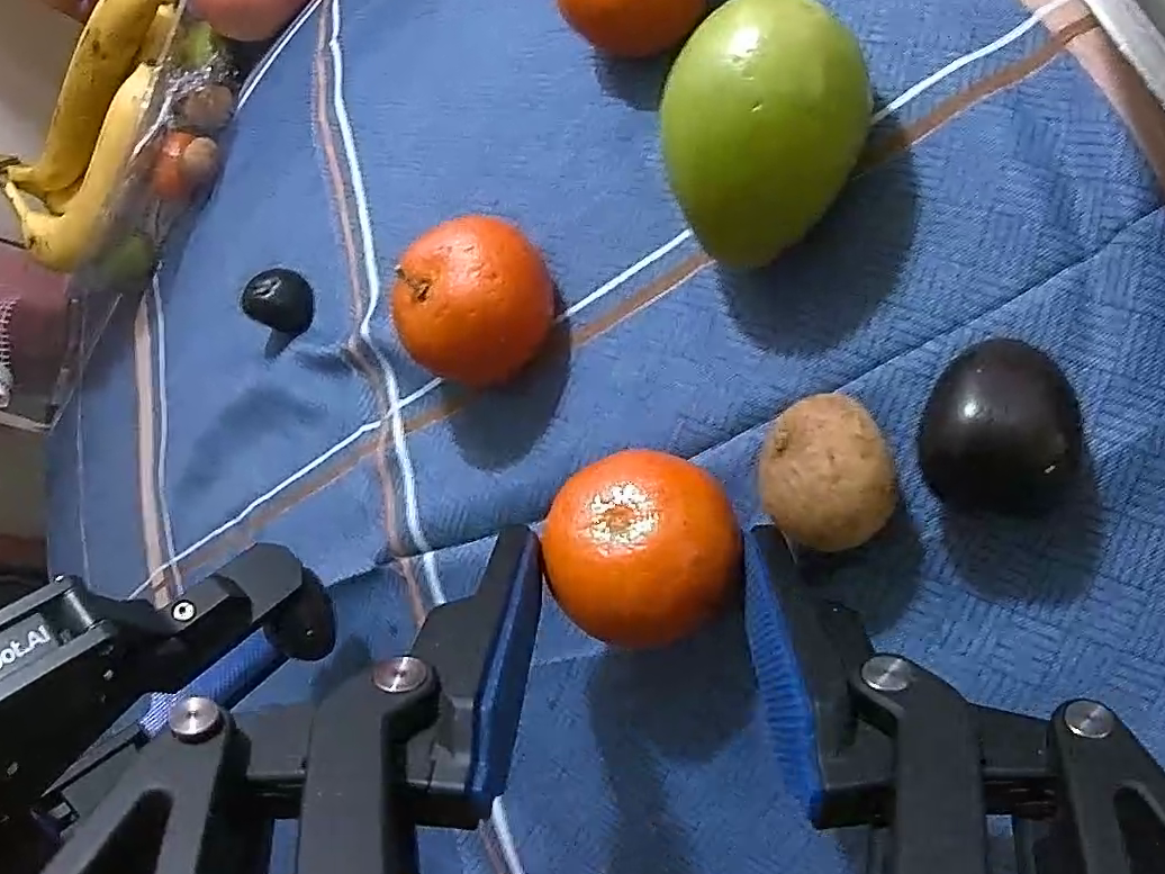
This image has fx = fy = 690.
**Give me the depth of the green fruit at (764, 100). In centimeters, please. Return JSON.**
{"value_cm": 10.8}

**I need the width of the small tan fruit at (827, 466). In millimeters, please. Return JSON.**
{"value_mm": 23}

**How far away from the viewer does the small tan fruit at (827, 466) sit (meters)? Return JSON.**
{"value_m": 0.106}

